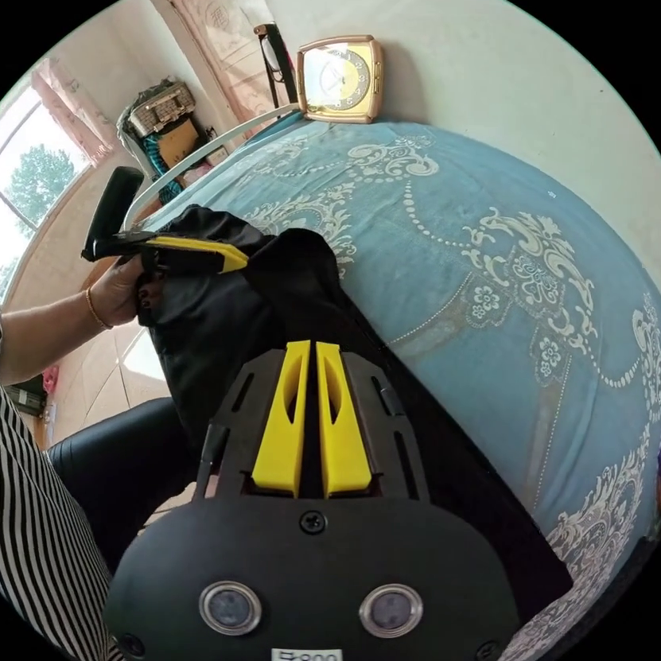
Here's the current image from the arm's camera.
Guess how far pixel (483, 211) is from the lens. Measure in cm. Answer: 28.2 centimetres or so.
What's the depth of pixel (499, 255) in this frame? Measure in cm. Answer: 24.5 centimetres or so.
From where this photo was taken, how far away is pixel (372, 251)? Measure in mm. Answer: The camera is 278 millimetres from pixel (372, 251).
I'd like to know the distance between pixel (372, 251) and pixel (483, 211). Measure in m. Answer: They're about 0.206 metres apart.
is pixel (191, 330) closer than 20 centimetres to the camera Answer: No
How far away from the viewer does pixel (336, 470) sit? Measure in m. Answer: Roughly 0.059 metres.
